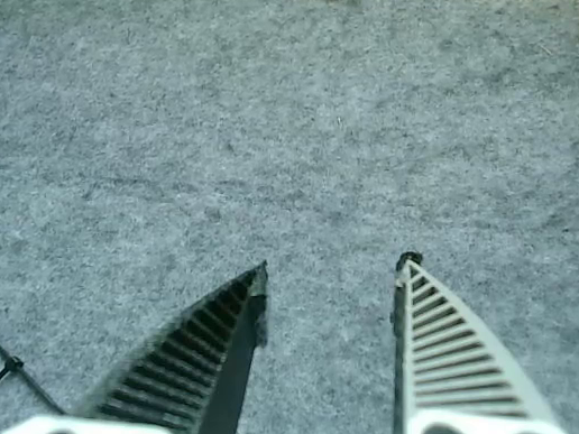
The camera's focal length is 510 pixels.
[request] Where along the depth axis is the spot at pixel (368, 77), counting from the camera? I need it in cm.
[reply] 23.3 centimetres
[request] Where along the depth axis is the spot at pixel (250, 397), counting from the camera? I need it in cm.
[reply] 18.5 centimetres
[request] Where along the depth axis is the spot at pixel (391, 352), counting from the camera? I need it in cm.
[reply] 18.5 centimetres
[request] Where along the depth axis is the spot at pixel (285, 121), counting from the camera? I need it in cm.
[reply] 23.0 centimetres
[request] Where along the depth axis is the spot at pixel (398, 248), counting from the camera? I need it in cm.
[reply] 19.9 centimetres
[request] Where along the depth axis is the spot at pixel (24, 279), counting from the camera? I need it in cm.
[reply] 21.7 centimetres
